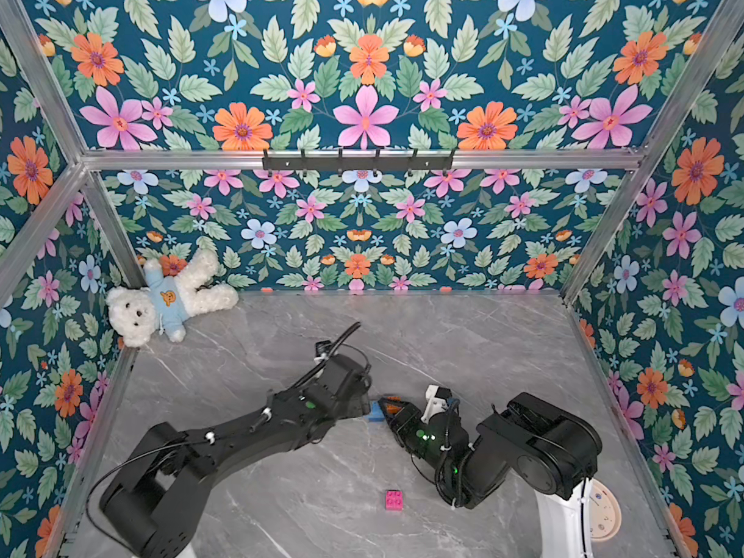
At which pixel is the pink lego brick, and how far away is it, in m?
(395, 499), 0.858 m
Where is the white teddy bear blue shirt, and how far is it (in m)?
(162, 304), 1.099 m
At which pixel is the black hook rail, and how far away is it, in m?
(375, 163), 0.931 m
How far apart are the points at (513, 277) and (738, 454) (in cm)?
62.1
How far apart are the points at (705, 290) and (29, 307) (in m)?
1.257
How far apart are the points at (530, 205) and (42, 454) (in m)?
1.176
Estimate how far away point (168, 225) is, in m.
1.100
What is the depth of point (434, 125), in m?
0.914
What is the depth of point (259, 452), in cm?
56.7
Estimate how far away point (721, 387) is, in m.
0.795
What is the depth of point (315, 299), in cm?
122.0
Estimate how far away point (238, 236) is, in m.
1.119
